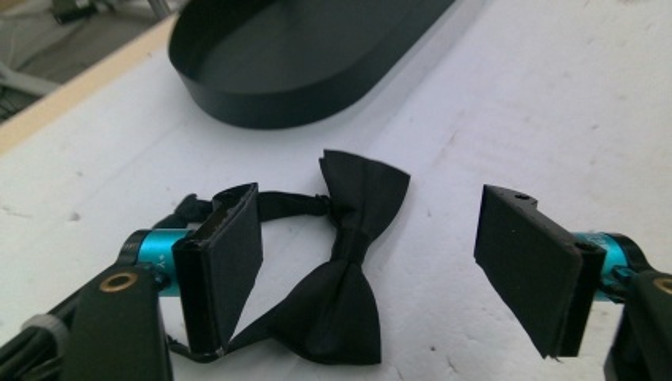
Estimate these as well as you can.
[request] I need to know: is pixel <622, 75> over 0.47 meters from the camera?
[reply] No
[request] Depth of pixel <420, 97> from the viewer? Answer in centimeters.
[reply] ~22.2 centimeters
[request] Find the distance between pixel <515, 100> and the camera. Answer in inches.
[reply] ~8.4 inches
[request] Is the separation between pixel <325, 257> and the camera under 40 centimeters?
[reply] Yes
